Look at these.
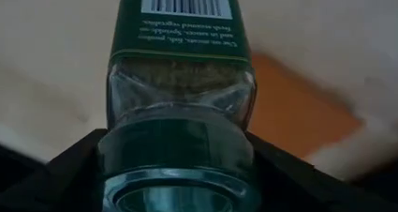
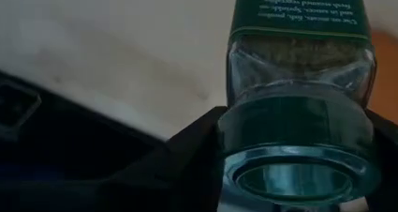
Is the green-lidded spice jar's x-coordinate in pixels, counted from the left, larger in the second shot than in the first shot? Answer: Yes.
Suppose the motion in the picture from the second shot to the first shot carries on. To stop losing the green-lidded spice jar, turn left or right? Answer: Left.
